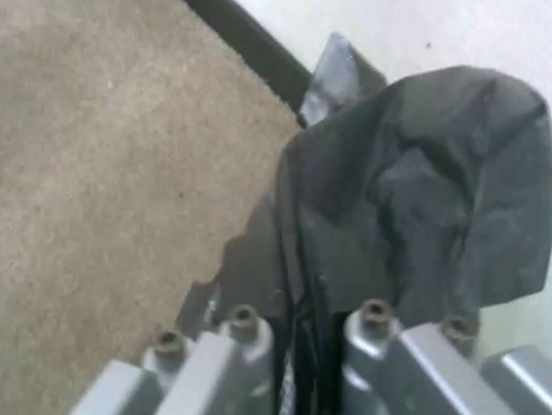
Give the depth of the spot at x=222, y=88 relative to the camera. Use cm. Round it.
Roughly 53 centimeters from the viewpoint.
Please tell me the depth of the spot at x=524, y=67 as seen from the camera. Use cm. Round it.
39 centimeters from the camera.
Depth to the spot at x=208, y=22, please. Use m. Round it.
0.57 meters or so.
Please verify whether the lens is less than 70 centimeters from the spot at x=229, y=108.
yes
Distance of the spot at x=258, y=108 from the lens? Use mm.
The camera is 538 millimeters from the spot at x=258, y=108.
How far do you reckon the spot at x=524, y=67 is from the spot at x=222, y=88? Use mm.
Approximately 354 millimeters.
